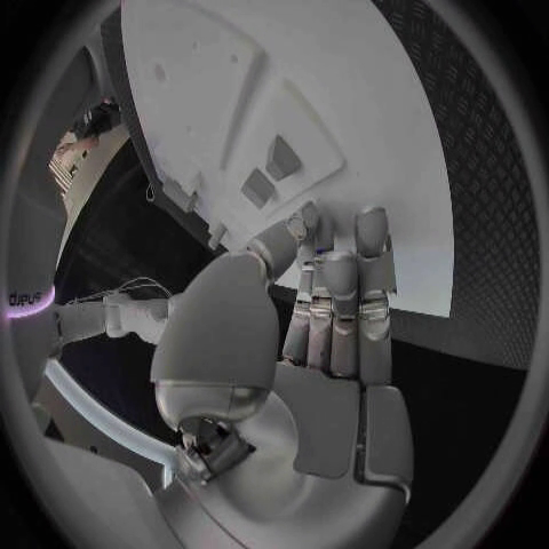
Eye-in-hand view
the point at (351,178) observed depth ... 8.5 centimeters
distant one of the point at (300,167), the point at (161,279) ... The point at (161,279)
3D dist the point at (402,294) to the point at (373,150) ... 12.8 centimeters
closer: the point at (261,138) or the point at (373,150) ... The point at (373,150)
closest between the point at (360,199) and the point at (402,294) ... The point at (360,199)
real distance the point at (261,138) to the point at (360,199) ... 7.4 centimeters
